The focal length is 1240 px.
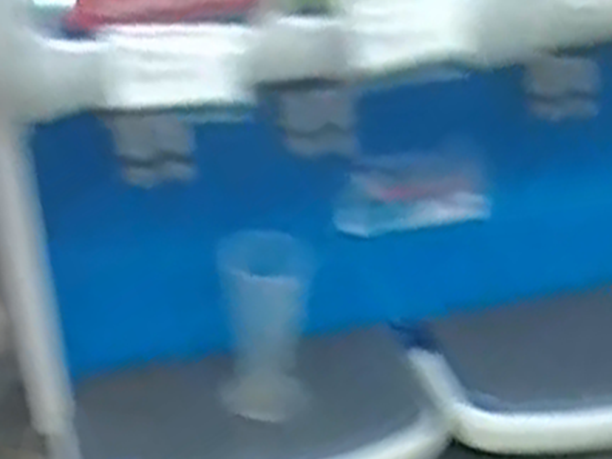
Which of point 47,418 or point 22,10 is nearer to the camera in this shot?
point 22,10

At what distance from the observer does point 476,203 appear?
2.935 feet

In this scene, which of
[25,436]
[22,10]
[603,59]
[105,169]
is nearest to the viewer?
[22,10]

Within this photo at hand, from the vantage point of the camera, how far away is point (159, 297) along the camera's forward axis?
832 mm

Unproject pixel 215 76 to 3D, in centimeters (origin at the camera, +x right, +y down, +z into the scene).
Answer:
(-4.7, -8.0, 64.8)

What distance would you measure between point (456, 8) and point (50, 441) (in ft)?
1.378

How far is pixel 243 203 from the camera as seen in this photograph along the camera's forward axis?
31.95 inches

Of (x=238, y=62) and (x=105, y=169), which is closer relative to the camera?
(x=238, y=62)

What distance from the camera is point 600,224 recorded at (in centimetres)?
93.0

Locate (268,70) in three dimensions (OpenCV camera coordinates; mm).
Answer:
(-20, -83, 651)

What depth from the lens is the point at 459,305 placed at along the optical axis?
0.949m

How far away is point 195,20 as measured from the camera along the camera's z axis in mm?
639

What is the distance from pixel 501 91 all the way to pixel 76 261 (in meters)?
0.300

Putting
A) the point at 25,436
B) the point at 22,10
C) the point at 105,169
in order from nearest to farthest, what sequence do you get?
1. the point at 22,10
2. the point at 105,169
3. the point at 25,436

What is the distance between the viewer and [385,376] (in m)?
0.887

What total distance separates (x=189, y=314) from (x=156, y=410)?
0.074 metres

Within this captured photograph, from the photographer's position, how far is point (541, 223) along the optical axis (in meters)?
0.921

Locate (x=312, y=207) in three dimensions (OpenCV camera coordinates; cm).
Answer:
(0.4, -1.5, 84.7)

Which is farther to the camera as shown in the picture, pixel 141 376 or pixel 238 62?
pixel 141 376

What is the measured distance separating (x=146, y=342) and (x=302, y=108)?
8.04 inches

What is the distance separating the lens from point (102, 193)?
0.760 m

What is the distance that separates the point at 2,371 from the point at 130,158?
9.51 inches

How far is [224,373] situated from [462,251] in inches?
7.81
